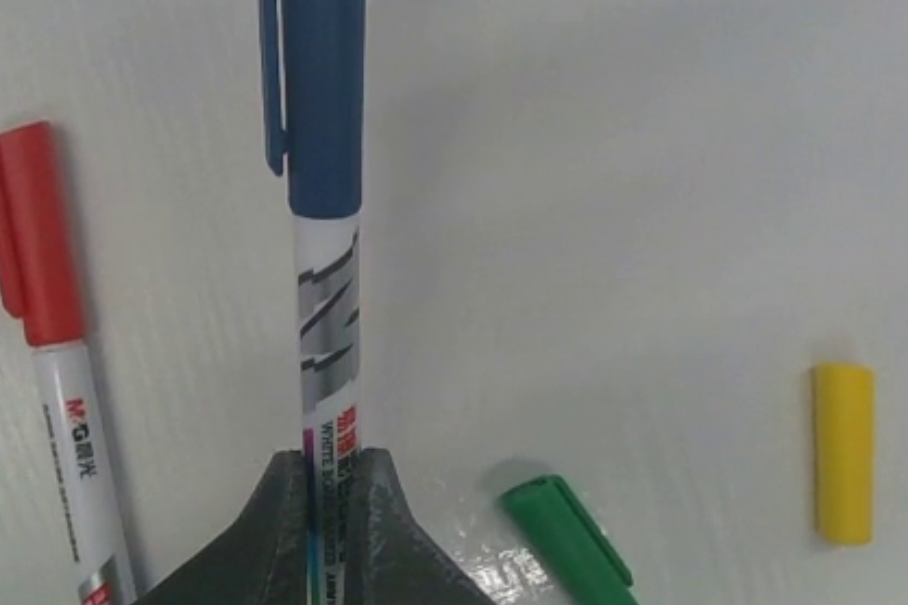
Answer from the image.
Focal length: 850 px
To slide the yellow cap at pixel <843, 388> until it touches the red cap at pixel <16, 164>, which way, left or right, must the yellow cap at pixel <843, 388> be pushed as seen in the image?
left
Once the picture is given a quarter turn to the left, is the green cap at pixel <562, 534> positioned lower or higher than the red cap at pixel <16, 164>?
higher
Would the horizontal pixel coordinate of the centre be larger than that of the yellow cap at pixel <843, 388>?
no
